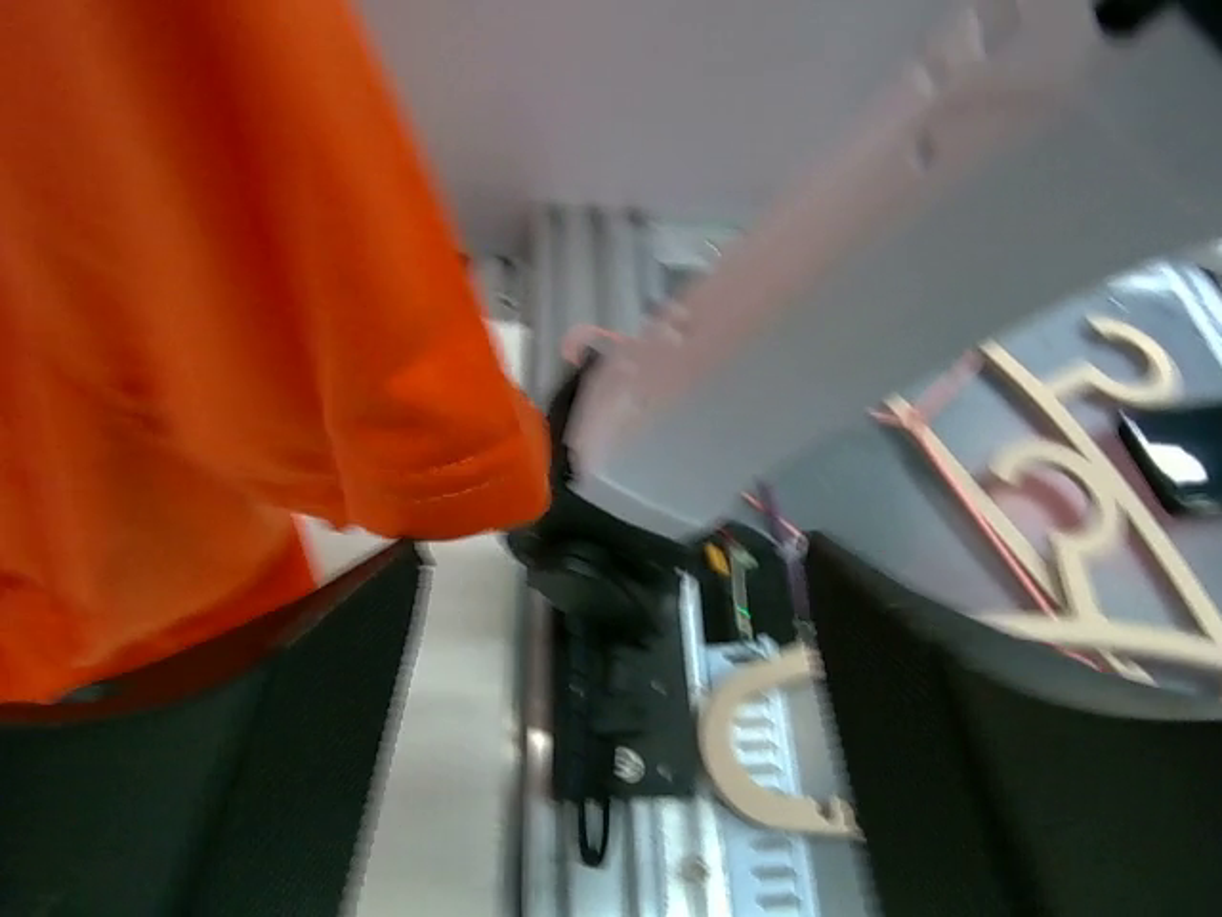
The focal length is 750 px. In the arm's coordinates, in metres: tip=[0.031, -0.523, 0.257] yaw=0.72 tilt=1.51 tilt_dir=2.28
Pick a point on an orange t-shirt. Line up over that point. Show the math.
Orange t-shirt: at (243, 339)
Spot straight below the gripper: (561, 808)
Offset right in the image ≈ -0.079 m
Offset up in the image ≈ 0.041 m
Image right, in the arm's axes = (cos(yaw), sin(yaw)) = (cos(0.72), sin(0.72)) = (0.752, 0.659)
Image up, in the arm's axes = (-sin(yaw), cos(yaw)) = (-0.659, 0.752)
Move = offset right × image right + offset up × image up = -0.079 × (0.752, 0.659) + 0.041 × (-0.659, 0.752) = (-0.086, -0.021) m
Goal = tip + move = (0.031, -0.523) + (-0.086, -0.021) = (-0.055, -0.544) m
Length of the move = √((-0.086)² + (-0.021)²) = 0.089 m
Lined up already (within 0.02 m)? 0.089 ≥ 0.02, so no
